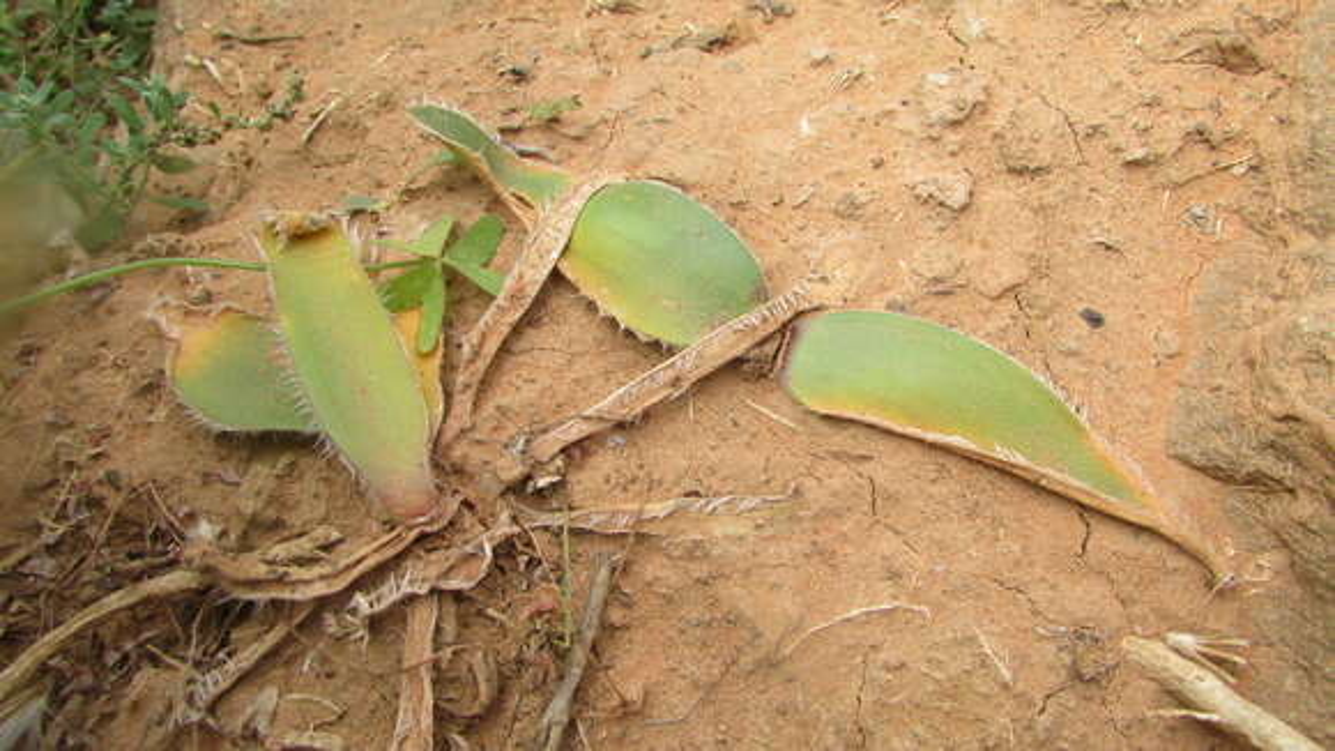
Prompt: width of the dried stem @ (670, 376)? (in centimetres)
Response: ~0.8 cm

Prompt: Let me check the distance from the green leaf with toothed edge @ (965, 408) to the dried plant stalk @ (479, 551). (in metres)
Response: ~0.103 m

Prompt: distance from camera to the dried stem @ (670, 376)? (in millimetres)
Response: ~247 mm

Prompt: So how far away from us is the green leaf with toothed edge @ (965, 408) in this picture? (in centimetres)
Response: ~23.6 cm

